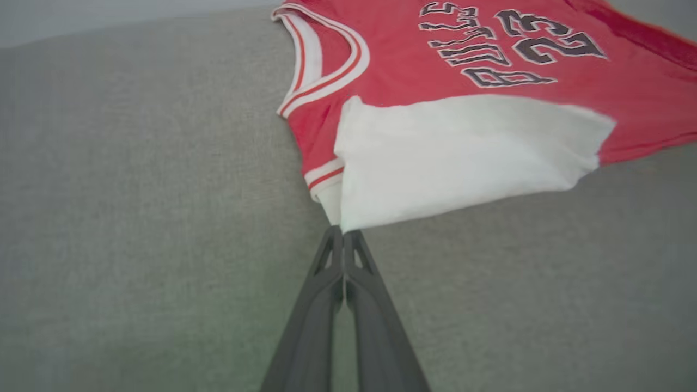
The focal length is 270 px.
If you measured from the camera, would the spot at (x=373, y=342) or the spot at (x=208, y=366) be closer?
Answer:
The spot at (x=373, y=342).
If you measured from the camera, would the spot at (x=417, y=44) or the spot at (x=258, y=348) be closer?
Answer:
The spot at (x=258, y=348).
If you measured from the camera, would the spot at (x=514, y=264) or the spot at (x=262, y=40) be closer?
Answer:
The spot at (x=514, y=264).
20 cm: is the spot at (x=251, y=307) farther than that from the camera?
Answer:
No.
